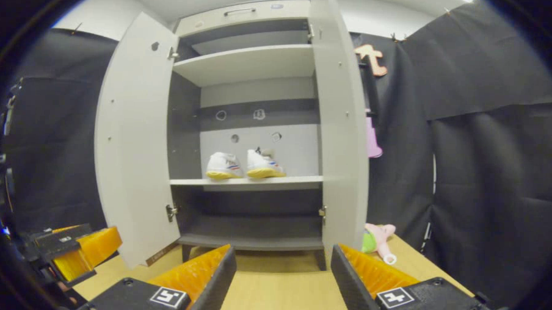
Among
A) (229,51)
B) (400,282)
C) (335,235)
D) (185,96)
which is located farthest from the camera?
(185,96)

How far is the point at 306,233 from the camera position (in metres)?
0.545

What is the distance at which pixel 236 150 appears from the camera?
2.573 feet

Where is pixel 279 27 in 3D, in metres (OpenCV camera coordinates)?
(0.008, -0.555, 0.593)

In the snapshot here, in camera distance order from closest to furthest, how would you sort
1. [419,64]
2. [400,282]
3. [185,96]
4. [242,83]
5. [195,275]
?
[400,282]
[195,275]
[185,96]
[242,83]
[419,64]

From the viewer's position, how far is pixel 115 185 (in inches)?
12.40

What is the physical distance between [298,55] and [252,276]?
0.800m

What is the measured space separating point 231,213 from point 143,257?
1.483 ft

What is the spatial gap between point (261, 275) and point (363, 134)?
1.710 ft

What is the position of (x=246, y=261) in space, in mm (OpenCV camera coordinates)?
(-103, 400, 559)

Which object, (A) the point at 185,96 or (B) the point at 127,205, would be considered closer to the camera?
(B) the point at 127,205

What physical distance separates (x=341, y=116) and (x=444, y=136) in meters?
0.980

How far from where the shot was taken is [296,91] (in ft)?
2.495

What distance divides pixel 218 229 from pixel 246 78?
664 millimetres

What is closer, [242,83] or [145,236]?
[145,236]

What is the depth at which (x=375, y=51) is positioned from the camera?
1037 mm

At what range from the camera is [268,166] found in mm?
491

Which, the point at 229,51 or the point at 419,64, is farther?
the point at 419,64

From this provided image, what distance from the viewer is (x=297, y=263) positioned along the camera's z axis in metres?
0.537

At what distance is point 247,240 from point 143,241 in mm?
295

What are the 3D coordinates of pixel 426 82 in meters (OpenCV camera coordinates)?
(0.921, -0.552, 0.868)

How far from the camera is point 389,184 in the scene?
96.8cm

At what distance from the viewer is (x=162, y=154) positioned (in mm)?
517
